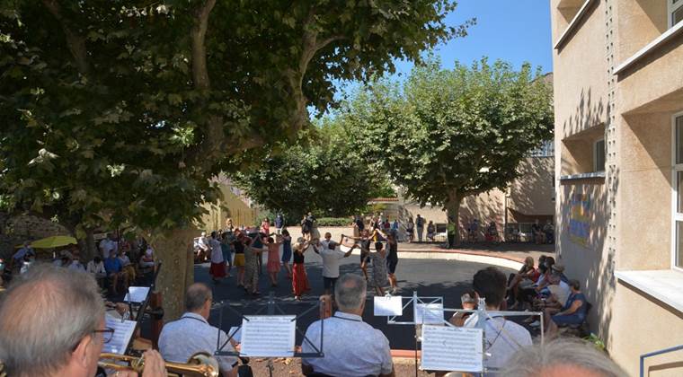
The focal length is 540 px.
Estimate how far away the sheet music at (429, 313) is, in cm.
632.0
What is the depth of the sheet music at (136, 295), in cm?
678.7
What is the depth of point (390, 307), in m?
6.793
